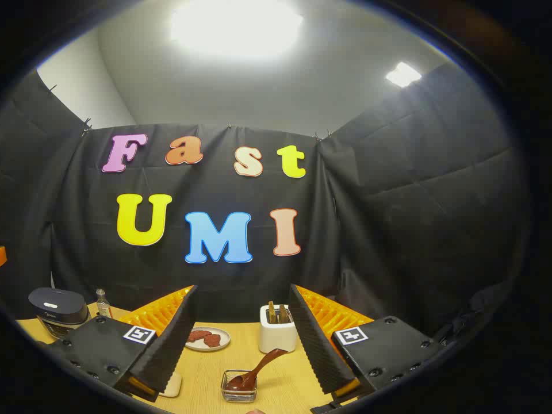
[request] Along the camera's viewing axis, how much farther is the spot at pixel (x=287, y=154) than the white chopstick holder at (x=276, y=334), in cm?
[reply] 86.2 centimetres
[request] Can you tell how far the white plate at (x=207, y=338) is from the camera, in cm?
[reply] 50.8 centimetres
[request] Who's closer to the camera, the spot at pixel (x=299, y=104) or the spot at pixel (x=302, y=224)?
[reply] The spot at pixel (x=302, y=224)
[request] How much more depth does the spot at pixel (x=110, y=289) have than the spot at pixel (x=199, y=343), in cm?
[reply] 12.5 centimetres
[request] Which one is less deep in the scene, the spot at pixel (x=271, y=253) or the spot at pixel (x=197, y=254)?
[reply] The spot at pixel (x=197, y=254)
